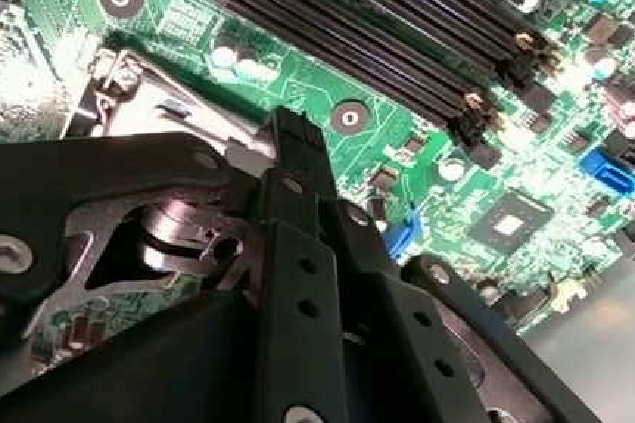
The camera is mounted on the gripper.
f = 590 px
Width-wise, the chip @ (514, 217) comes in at 2 centimetres.
